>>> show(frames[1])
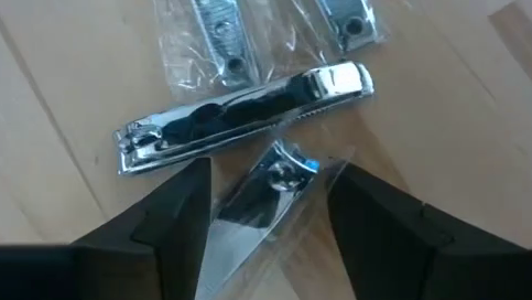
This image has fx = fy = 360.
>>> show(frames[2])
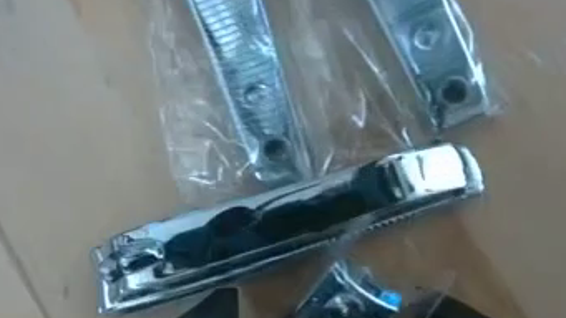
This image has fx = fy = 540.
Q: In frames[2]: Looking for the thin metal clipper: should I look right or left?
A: left
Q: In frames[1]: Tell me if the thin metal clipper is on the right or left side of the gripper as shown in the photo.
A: left
